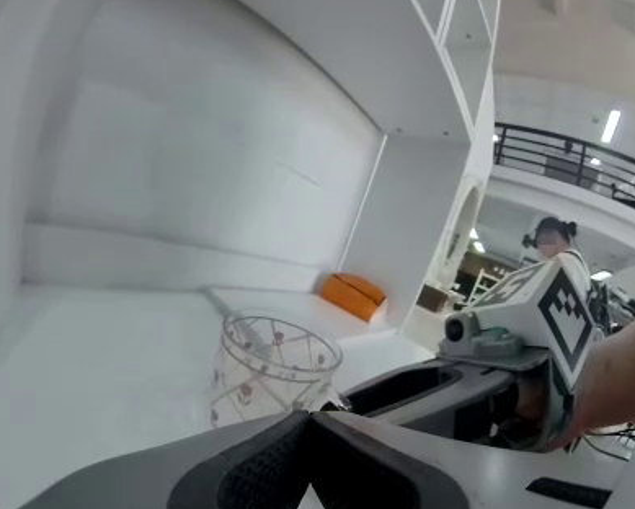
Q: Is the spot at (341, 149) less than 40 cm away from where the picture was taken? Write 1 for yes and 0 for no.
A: 0
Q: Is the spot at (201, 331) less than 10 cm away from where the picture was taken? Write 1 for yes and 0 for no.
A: 0
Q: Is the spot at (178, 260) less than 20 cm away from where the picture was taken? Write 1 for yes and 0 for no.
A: 0
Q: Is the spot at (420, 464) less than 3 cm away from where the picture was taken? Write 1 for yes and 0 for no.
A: 0
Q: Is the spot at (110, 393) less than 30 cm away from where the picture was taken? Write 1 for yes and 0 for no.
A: 1
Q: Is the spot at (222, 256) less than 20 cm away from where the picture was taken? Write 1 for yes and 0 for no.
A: 0
